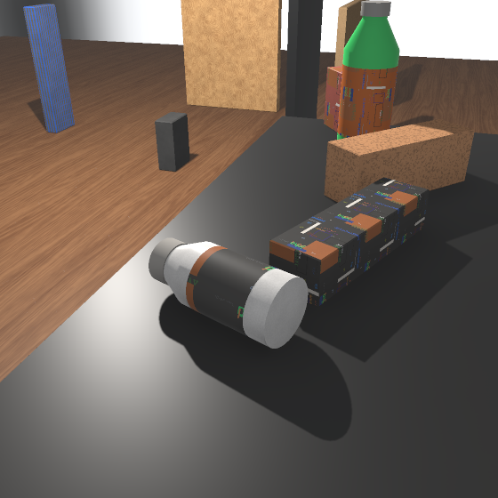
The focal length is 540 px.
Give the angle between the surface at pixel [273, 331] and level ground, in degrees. ~90 degrees.
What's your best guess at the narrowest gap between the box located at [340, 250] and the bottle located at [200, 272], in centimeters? ~2.0 cm.
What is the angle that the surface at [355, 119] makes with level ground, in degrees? ~90 degrees.
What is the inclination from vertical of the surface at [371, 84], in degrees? ~0 degrees.
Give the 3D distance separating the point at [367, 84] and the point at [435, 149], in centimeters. ~12.4 cm.
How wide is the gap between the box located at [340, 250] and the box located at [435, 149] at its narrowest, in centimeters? ~1.4 cm.
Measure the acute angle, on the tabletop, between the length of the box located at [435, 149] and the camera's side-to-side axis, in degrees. ~30 degrees.
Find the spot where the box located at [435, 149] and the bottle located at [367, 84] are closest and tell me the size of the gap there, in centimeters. ~6.6 cm.
